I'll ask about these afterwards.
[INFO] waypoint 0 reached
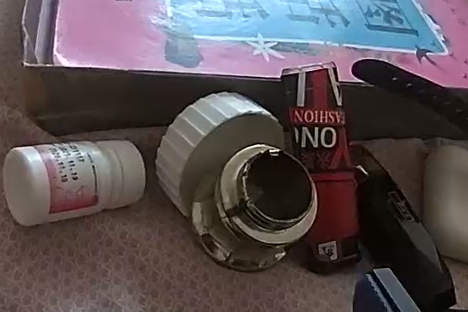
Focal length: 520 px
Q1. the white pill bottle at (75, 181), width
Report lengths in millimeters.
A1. 26 millimeters

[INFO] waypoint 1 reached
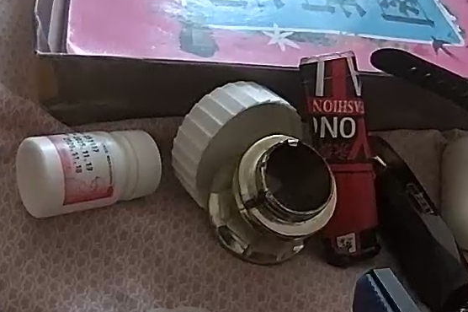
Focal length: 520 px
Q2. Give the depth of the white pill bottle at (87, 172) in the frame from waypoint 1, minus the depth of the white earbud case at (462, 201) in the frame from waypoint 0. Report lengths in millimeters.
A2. -41 millimeters

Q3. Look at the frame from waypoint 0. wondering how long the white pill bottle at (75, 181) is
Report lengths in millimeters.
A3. 52 millimeters

